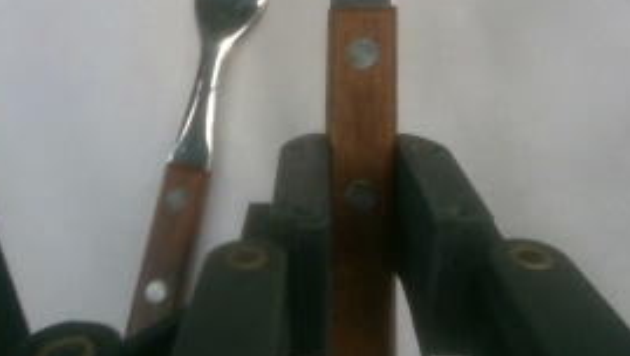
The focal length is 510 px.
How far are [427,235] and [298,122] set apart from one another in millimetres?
95

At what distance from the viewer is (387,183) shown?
0.281 ft

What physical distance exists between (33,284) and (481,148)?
145mm

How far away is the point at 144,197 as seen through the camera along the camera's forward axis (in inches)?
6.32

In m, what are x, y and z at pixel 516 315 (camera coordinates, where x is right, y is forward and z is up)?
(0.023, 0.059, -0.015)

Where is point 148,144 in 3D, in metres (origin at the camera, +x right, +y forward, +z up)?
(-0.053, 0.162, 0.011)

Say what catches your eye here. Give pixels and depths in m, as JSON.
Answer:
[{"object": "knife", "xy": [359, 57], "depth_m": 0.083}]

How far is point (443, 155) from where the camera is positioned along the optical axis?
8.6cm

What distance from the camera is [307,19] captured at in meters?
0.165

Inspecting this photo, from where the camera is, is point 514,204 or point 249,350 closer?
point 249,350

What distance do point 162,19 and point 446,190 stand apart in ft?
0.419

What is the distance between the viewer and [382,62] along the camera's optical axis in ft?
0.272

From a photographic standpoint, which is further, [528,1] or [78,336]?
[528,1]

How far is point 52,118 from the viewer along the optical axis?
164 mm

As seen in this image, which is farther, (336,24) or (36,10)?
(36,10)

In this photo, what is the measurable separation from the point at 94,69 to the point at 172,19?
3.0cm

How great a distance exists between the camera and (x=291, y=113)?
0.530 feet

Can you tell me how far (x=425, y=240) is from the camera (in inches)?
2.87
